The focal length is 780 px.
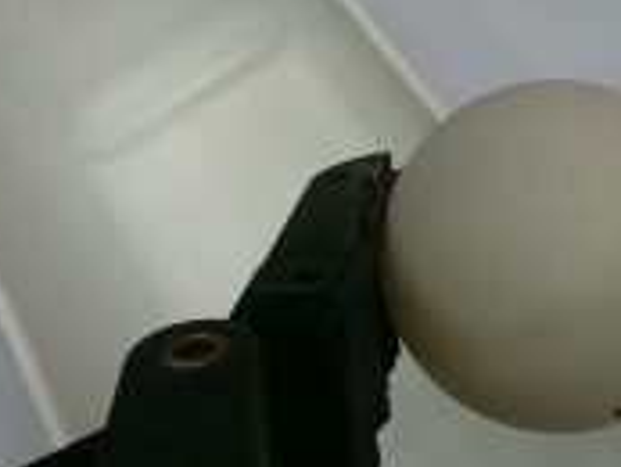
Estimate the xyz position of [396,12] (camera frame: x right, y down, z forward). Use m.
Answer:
(0.032, -0.081, 0.282)

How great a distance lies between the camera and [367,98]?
10.64 inches

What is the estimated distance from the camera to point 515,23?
265mm

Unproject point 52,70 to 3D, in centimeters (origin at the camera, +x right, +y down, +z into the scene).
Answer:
(-8.3, -5.4, 27.7)

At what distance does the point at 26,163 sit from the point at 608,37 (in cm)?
19.0

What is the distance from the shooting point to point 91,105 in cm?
29.2

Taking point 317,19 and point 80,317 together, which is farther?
point 317,19

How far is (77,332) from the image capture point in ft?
0.665

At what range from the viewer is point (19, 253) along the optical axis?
0.649 ft

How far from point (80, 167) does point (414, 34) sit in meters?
0.124

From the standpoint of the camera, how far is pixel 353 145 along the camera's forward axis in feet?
0.870

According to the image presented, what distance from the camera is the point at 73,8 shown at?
0.266 m

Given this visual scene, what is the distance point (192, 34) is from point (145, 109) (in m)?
0.032

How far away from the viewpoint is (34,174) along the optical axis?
0.257m

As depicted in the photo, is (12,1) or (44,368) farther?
(12,1)

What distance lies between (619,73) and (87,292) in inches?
6.99
